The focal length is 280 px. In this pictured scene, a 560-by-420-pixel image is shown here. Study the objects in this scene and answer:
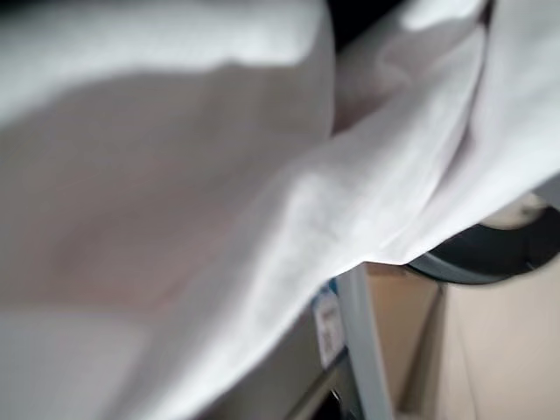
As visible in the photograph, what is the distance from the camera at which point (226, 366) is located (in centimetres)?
8.6

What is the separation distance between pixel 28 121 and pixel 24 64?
0.051 feet

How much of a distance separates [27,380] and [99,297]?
2.8 centimetres

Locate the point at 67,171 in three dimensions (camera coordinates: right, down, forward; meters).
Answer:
(-0.063, -0.016, 0.088)

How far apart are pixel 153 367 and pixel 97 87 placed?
87 millimetres

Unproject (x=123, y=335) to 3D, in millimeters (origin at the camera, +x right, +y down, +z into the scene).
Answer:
(-45, 36, 88)

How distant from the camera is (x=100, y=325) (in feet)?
0.289

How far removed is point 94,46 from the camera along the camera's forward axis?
80mm

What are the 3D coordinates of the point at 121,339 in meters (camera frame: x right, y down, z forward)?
(-0.046, 0.037, 0.088)

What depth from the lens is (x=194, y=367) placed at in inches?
3.29

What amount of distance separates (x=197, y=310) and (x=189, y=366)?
16mm

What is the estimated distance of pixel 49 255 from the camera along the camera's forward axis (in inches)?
3.50

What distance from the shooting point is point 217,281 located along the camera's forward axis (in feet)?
0.293

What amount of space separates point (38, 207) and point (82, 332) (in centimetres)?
4.2

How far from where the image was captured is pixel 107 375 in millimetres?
83

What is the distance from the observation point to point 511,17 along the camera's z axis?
0.086 meters

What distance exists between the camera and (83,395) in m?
0.081

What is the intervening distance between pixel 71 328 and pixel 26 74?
0.248 ft
